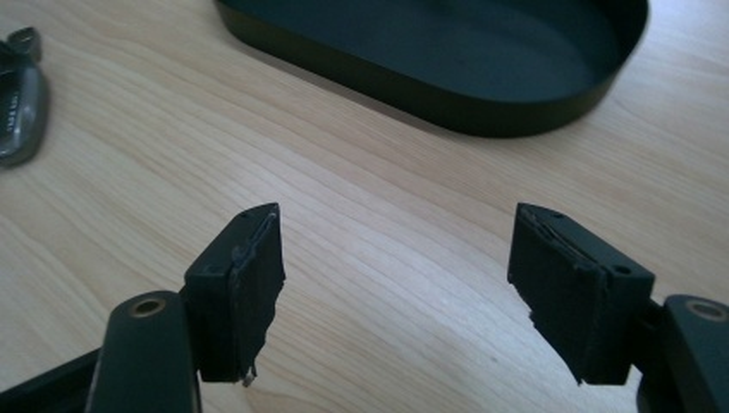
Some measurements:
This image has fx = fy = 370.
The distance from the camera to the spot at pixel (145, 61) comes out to 0.266 meters.
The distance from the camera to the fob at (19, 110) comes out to 0.235 meters.
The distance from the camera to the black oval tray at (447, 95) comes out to 0.192 meters.
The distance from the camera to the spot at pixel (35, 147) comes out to 0.235 meters.
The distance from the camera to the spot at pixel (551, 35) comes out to 0.238 meters.
